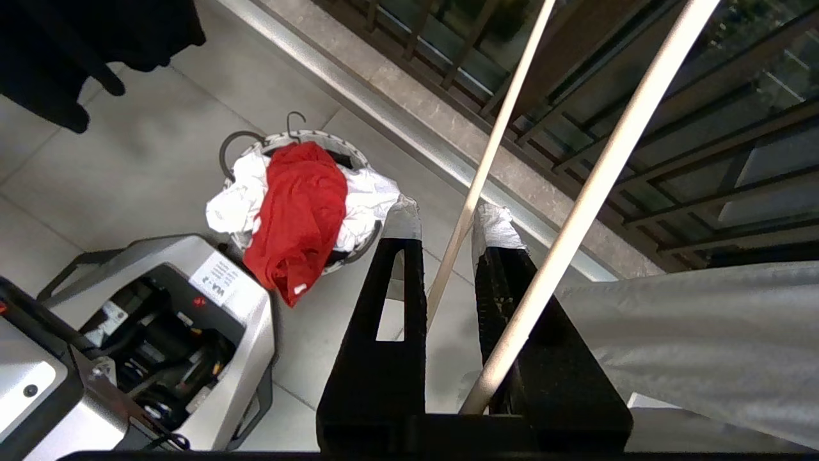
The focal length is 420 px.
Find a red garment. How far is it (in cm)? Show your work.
Pixel: (302, 212)
Edge pixels: (280, 291), (318, 145)
Size in pixels = √((318 - 280)² + (291 - 145)²) = 151 px
True size ≈ 38.2 cm
Depth = focal length · true size / size in pixels = 420 · 38.2 / 151 = 106.3 cm
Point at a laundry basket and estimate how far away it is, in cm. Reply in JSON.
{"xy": [342, 151], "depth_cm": 111.5}
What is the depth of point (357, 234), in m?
1.037
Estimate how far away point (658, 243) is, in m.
1.257
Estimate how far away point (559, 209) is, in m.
1.262
